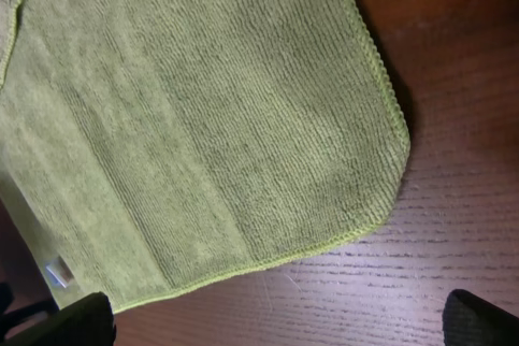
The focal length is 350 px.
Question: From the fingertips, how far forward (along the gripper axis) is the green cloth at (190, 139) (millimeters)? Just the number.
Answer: 99

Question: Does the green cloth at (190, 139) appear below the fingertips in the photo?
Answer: No.

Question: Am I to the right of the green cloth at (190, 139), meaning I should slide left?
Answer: Yes.

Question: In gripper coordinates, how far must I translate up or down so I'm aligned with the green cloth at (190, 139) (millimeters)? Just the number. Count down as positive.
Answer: -22

